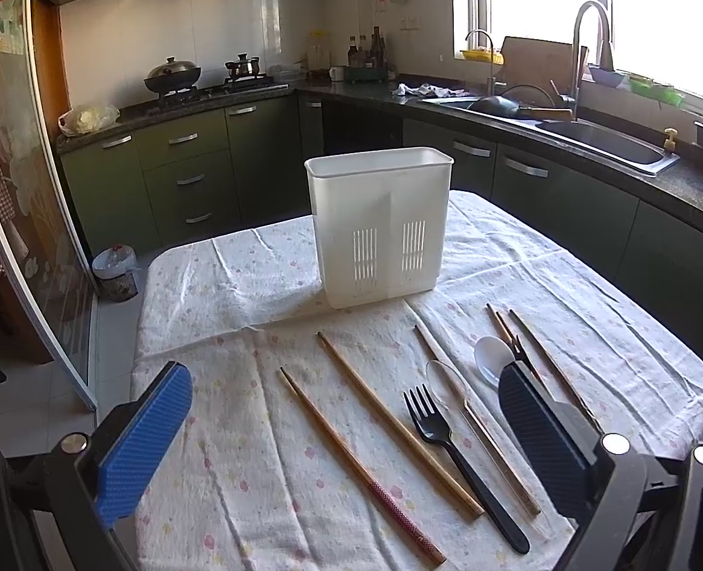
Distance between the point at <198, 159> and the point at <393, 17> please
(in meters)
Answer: about 1.31 m
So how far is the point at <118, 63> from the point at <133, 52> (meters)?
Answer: about 0.11 m
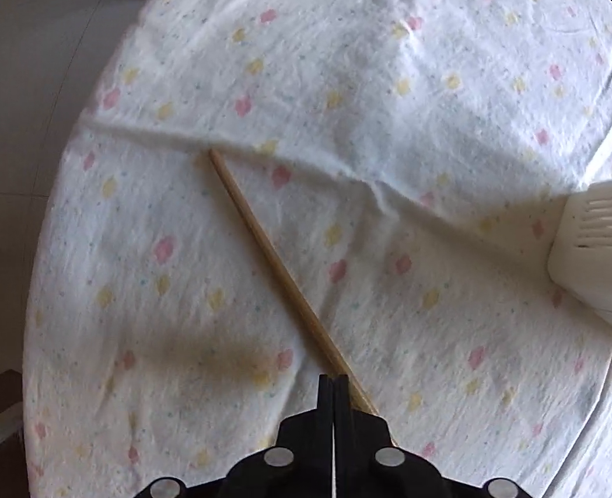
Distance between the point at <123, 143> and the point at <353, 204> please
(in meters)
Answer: about 0.10 m
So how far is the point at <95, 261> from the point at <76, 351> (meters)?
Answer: about 0.04 m
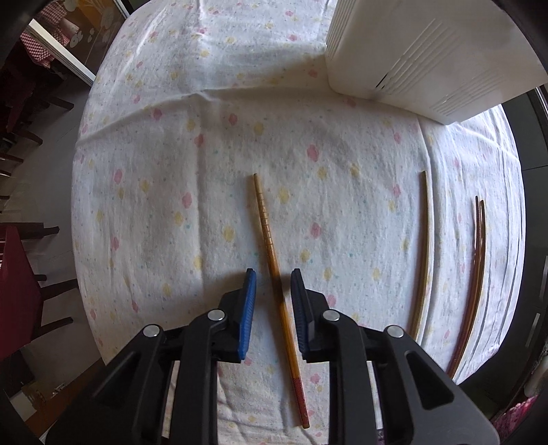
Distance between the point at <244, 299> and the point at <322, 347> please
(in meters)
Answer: about 0.04 m
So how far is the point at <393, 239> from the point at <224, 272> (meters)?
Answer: about 0.12 m
